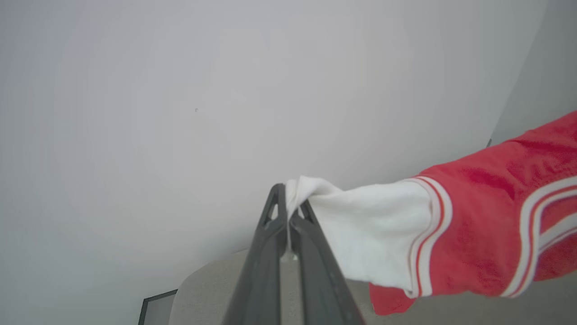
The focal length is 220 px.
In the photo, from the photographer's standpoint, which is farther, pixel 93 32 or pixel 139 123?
pixel 139 123

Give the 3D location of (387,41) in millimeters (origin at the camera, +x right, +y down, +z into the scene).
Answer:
(193, -218, 419)

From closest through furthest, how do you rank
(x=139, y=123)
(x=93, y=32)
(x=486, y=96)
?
(x=93, y=32) < (x=139, y=123) < (x=486, y=96)

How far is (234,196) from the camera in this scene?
580 millimetres

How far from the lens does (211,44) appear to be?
36.0 centimetres

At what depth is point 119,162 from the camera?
457mm

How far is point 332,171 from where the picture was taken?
60.7cm

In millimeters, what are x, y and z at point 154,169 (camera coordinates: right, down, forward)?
(-288, 29, 486)

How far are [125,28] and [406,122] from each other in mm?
596

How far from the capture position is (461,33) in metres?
0.43

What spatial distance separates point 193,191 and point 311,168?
298 millimetres

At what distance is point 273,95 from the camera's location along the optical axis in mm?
440

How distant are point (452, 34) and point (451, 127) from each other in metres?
0.26

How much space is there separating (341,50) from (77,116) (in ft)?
1.59

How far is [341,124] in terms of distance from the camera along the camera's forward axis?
20.39 inches

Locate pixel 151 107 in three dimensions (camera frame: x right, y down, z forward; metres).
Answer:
(-0.245, -0.088, 0.402)

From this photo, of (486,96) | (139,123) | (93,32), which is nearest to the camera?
(93,32)

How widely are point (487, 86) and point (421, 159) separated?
0.783 ft

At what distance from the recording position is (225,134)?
471 mm

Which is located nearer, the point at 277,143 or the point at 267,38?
the point at 267,38

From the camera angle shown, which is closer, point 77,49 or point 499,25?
point 77,49

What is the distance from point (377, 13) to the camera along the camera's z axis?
0.38 m

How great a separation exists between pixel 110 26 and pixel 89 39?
3.8 cm
